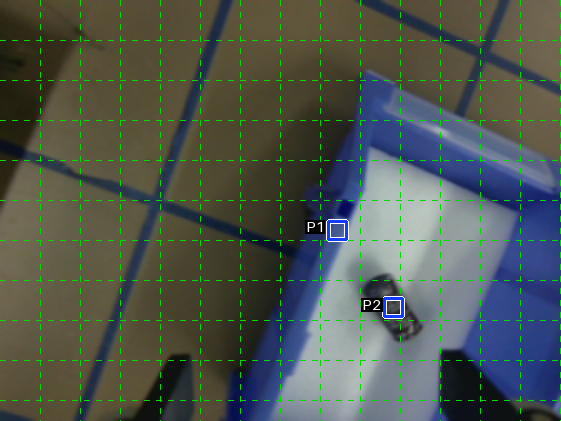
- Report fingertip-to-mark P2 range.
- Measured at the fingertips, my distance to mark P2 is 0.230 m.
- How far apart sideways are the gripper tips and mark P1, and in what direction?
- The left-right offset of mark P1 with respect to the end effector is 0.022 m right.
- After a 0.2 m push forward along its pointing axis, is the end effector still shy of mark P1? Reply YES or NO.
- NO
